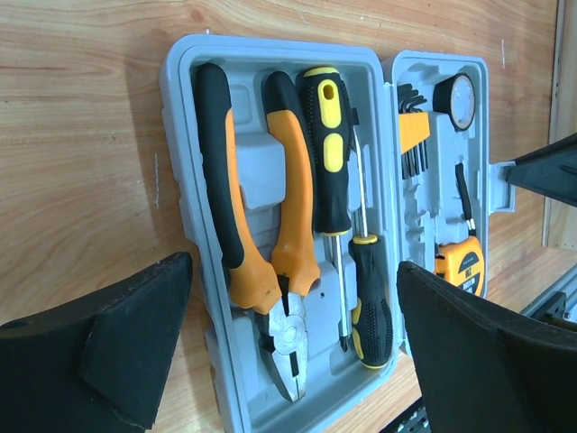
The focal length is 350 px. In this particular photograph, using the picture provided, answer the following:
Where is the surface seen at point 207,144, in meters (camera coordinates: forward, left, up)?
(0.135, 0.033, 0.029)

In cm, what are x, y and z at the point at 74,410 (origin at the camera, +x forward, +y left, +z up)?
(7.4, 4.7, -4.1)

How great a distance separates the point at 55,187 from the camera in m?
0.12

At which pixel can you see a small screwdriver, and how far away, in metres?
(370, 298), 0.207 metres

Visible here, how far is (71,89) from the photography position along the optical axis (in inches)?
4.93

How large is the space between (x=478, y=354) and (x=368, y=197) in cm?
13.1

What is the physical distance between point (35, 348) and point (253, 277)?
96mm

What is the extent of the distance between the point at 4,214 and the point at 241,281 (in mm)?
88

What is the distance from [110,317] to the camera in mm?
85

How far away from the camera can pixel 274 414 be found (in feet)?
0.62

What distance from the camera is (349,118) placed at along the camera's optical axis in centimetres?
17.7

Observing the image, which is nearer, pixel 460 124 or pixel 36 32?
pixel 36 32

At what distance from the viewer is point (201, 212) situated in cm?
13.8

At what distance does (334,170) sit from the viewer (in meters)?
0.18

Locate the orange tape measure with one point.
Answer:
(462,266)

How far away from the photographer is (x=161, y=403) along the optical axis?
0.16m

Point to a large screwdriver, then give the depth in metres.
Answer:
(326, 144), 0.172 metres

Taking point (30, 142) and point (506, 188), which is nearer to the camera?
point (30, 142)

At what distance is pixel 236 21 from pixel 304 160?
0.07 metres

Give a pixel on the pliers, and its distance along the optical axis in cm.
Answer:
[261, 262], 15.5 cm

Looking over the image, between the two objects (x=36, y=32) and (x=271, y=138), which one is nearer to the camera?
(x=36, y=32)
